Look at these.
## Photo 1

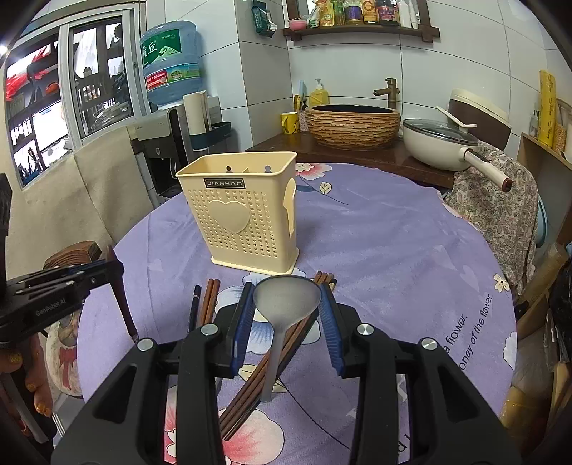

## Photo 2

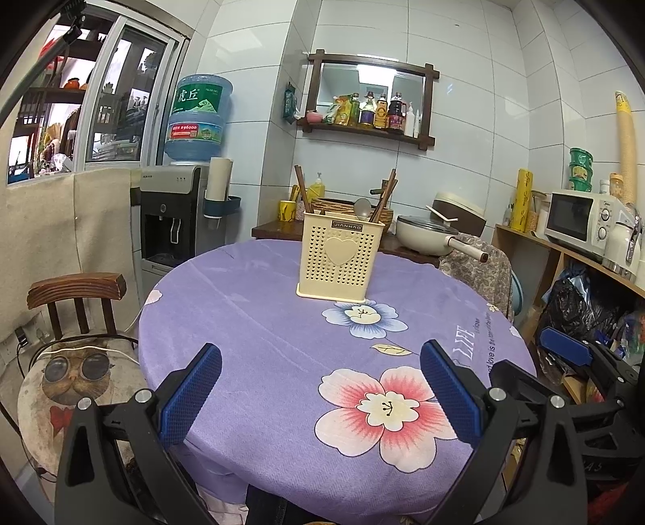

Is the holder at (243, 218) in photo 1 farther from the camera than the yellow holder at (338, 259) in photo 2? No
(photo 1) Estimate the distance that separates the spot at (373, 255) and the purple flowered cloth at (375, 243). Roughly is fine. Approx. 3 centimetres
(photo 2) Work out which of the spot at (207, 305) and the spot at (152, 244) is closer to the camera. The spot at (207, 305)
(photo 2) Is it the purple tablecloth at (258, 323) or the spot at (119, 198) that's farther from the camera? The spot at (119, 198)
